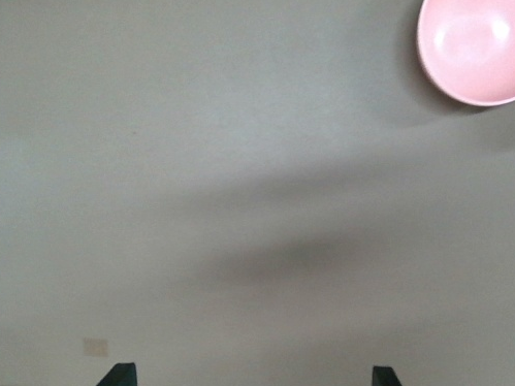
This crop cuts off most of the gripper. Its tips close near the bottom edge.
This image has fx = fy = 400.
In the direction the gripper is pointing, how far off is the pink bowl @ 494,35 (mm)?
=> 250 millimeters
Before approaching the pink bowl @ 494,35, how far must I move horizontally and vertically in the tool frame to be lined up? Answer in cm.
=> right by 22.0 centimeters and up by 22.2 centimeters
